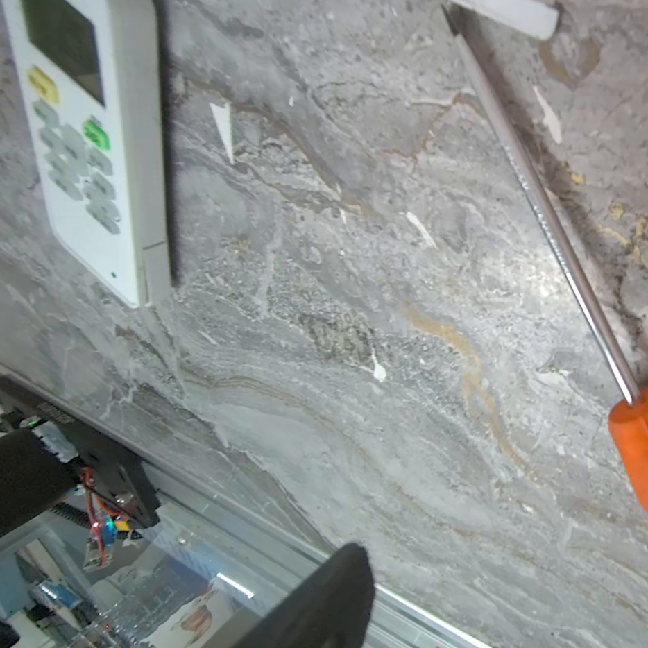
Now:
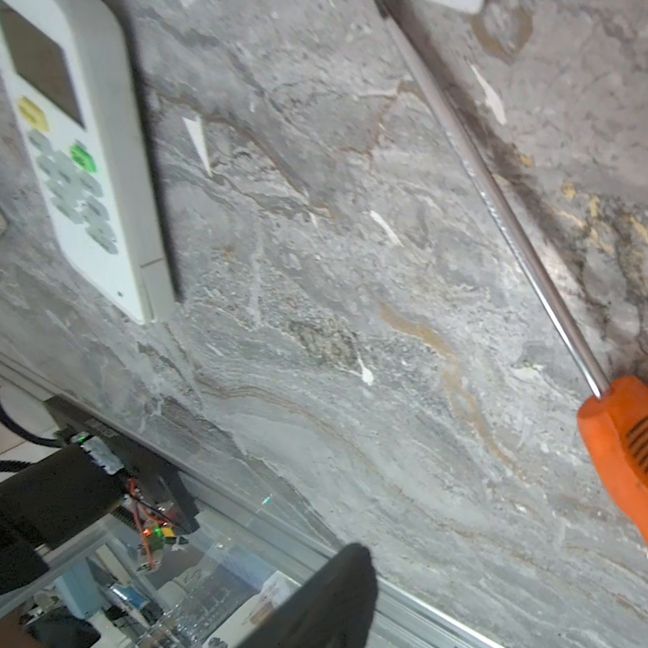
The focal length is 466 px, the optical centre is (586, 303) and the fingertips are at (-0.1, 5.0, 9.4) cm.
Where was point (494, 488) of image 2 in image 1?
[502, 488]
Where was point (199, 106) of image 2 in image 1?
[231, 94]
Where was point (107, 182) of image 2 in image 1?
[120, 161]
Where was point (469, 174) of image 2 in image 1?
[522, 186]
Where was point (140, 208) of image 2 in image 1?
[150, 189]
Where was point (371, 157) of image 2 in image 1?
[416, 161]
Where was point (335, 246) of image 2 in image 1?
[363, 243]
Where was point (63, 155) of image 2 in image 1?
[72, 129]
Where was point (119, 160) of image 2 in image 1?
[137, 140]
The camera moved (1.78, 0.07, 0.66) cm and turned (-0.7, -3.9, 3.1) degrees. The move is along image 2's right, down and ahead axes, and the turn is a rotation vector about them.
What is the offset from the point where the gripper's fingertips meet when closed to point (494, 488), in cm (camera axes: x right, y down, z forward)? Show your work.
In image 1: (502, 488)
Lens distortion: small
Corrected for the turn = (502, 488) rotated by (0.7, 3.9, -3.1) degrees = (544, 483)
Shift in x = 544 − 494 = 50 px
Pixels from centre = 544 − 586 = -42 px
Depth = (focal length × move right − pixels from centre × move ahead) / shift = (466 × 1.78 − (-42) × 0.66) / 50 = (829.48 − (-27.72)) / 50 = 857.2 / 50 = 17.1 cm
Right of the camera ≈ -3.4 cm
Down from the camera ≈ 6.4 cm
Offset = (right, down, depth) − fingertips = (-3.4, 6.4, 17.1) − (-0.1, 5.0, 9.4) = (-3.3, 1.4, 7.7) cm
Between the fingers? no
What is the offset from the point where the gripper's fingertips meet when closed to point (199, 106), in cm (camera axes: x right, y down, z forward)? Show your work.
In image 1: (231, 94)
Lens distortion: small
Corrected for the turn = (231, 94) rotated by (0.7, 3.9, -3.1) degrees = (267, 115)
Shift in x = 267 − 199 = 68 px
Pixels from centre = 267 − 586 = -319 px
Depth = (focal length × move right − pixels from centre × move ahead) / shift = (466 × 1.78 − (-319) × 0.66) / 68 = (829.48 − (-210.54)) / 68 = 1040.02 / 68 = 15.3 cm
Right of the camera ≈ -12.7 cm
Down from the camera ≈ -6.1 cm
Offset = (right, down, depth) − fingertips = (-12.7, -6.1, 15.3) − (-0.1, 5.0, 9.4) = (-12.6, -11.1, 5.9) cm
Between the fingers? no
